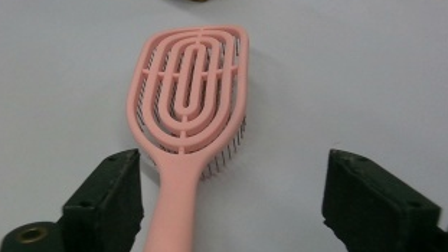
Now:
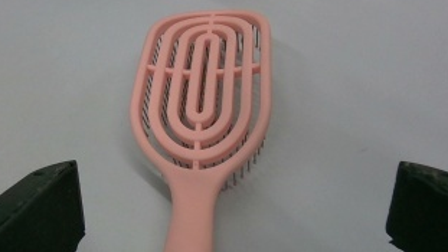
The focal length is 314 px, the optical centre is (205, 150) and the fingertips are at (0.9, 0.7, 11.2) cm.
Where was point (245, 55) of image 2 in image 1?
[226, 60]
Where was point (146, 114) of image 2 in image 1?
[140, 110]
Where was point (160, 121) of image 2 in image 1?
[152, 115]
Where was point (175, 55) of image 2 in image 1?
[167, 61]
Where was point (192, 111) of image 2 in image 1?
[179, 106]
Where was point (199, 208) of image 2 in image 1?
[182, 185]
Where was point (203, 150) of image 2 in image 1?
[188, 138]
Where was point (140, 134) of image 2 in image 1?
[135, 127]
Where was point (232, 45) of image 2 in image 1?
[216, 52]
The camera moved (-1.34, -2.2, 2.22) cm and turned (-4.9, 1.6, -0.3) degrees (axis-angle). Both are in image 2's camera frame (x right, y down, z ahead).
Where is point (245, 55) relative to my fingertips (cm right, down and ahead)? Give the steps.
Match in image 1: (226, 60)
Lens distortion: small
With the camera's turn undone = (226, 60) rotated by (4.9, -1.6, 0.3) degrees = (218, 30)
Parallax in x = 218 - 245 = -27 px
Pixels from centre = 218 - 205 = 13 px
Depth = (focal length * move right - pixels from centre * move ahead) / parallax = (314 * (-1.34) - 13 * 2.22) / (-27) = (-420.76 - 28.86) / (-27) = -449.62 / (-27) = 16.7 cm
Right of the camera = (x - centre x) * depth / focal length = (245 - 205) * 16.7 / 314 = 2.1 cm
Down from the camera = (y - centre y) * depth / focal length = (55 - 150) * 16.7 / 314 = -5.1 cm
From the fingertips = (right, down, depth) - fingertips = (2.1, -5.1, 16.7) - (0.9, 0.7, 11.2) = (1.2, -5.8, 5.5) cm
Between the fingers? no
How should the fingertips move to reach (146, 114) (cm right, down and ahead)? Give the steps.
Match in image 1: (140, 110)
Lens distortion: small
With the camera's turn undone = (140, 110) rotated by (4.9, -1.6, 0.3) degrees = (130, 82)
Parallax in y = 82 - 114 = -32 px
Pixels from centre = 82 - 150 = -68 px
Depth = (focal length * move down - pixels from centre * move ahead) / parallax = (314 * (-2.2) - (-68) * 2.22) / (-32) = (-690.8 - (-150.96)) / (-32) = -539.84 / (-32) = 16.9 cm
Right of the camera = (x - centre x) * depth / focal length = (146 - 205) * 16.9 / 314 = -3.2 cm
Down from the camera = (y - centre y) * depth / focal length = (114 - 150) * 16.9 / 314 = -1.9 cm
From the fingertips = (right, down, depth) - fingertips = (-3.2, -1.9, 16.9) - (0.9, 0.7, 11.2) = (-4.1, -2.6, 5.7) cm
Between the fingers? no
